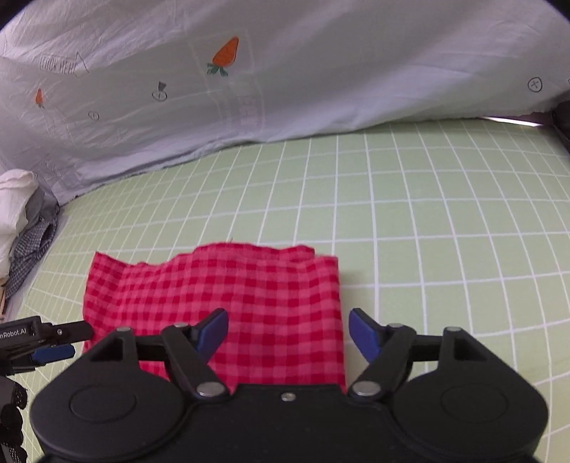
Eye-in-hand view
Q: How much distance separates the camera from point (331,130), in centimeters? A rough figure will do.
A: It's 34 cm away.
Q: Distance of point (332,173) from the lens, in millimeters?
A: Maybe 295 mm.
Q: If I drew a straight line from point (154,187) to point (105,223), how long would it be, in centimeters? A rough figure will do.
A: Looks like 12 cm.
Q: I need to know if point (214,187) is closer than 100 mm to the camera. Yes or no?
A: No
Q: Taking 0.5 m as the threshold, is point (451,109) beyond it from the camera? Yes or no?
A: No
